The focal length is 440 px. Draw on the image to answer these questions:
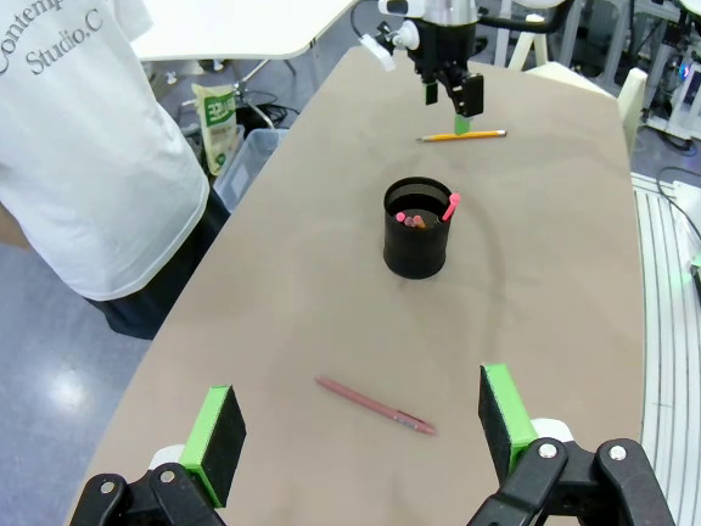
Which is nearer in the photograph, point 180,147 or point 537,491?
point 537,491

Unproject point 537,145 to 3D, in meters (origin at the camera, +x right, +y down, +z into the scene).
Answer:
(0.321, -0.202, 0.695)

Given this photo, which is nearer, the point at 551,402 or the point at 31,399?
the point at 551,402

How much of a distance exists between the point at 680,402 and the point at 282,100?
2.42 metres

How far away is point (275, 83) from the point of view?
2559mm

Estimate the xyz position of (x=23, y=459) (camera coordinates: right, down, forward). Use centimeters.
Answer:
(-131.5, 79.1, 129.7)

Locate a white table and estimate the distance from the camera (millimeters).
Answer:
(253, 18), 1093 millimeters

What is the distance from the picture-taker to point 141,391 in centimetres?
48.6

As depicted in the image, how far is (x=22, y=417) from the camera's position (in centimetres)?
140.8

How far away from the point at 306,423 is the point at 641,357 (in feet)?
1.38

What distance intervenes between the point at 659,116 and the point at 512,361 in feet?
8.58

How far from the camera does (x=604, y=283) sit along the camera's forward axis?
530 millimetres

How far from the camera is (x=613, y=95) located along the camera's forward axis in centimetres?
212.8

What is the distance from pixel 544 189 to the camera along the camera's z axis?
63.4 cm

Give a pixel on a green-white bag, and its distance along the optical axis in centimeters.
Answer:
(219, 115), 186.3 centimeters

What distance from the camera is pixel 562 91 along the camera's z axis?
0.80 meters

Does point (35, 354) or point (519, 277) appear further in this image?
point (35, 354)

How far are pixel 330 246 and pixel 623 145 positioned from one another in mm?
578

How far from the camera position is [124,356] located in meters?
1.57
